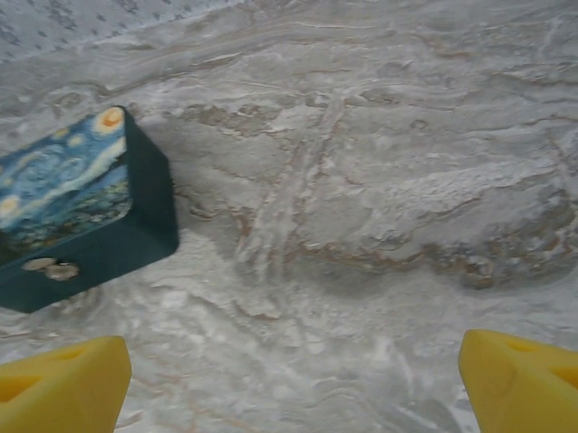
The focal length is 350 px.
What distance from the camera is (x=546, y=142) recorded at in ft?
0.899

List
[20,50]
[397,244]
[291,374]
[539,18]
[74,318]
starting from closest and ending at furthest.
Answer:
1. [291,374]
2. [397,244]
3. [74,318]
4. [539,18]
5. [20,50]

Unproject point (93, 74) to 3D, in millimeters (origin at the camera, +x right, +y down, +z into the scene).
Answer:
(-282, -205, 501)

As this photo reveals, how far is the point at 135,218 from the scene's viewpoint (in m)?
0.263

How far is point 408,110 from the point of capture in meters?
0.324

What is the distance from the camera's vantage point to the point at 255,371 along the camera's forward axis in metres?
0.250

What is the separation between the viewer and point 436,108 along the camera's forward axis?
0.317 meters

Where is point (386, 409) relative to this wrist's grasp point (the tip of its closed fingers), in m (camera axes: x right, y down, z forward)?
(0.059, 0.085, 0.125)

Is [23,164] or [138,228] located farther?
[23,164]

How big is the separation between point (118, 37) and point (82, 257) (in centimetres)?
41.0

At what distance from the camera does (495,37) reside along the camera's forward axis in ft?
1.110

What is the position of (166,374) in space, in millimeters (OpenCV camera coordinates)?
(-94, 120, 266)

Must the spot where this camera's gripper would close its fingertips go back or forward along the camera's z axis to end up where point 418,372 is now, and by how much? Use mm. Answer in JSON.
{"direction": "forward", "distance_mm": 130}

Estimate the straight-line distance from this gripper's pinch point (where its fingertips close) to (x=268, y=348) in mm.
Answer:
174

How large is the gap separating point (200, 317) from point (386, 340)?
14.3cm

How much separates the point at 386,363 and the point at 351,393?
1.18 inches

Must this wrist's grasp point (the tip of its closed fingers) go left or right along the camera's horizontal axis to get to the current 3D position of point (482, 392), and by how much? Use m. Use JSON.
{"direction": "right", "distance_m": 0.046}

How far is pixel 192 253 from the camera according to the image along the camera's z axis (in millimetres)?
312

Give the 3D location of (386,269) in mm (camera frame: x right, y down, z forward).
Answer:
(71, 39, 260)

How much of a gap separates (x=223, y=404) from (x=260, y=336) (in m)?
0.052

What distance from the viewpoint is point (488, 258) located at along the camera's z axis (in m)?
0.245

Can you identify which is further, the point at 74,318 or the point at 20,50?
the point at 20,50

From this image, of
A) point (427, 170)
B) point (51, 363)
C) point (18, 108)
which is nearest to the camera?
point (51, 363)

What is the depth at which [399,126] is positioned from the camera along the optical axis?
31.8cm

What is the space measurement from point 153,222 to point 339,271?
0.153m

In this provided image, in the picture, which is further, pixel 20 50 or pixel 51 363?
pixel 20 50

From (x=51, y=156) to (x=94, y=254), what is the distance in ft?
0.338
